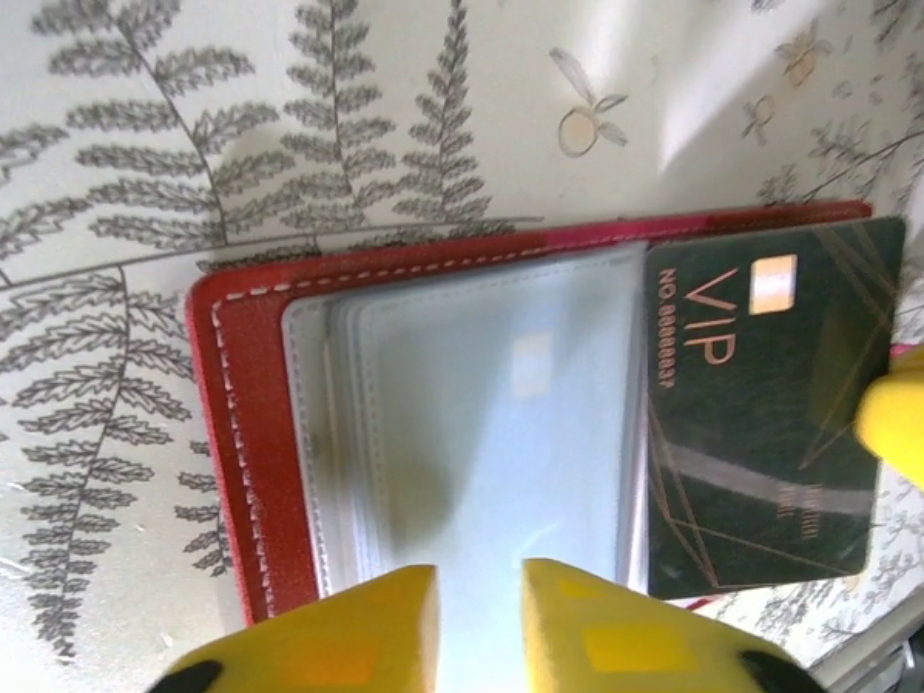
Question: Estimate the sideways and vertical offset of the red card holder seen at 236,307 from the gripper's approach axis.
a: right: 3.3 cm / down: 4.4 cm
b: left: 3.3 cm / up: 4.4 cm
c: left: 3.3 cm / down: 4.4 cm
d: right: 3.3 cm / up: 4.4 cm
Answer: b

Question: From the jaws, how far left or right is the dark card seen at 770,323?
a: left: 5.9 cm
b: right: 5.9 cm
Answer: b

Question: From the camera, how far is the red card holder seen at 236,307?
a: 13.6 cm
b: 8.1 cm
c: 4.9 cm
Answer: b

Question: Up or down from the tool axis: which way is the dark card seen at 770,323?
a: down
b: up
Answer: b

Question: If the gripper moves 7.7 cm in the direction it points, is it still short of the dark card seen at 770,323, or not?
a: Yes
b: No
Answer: b

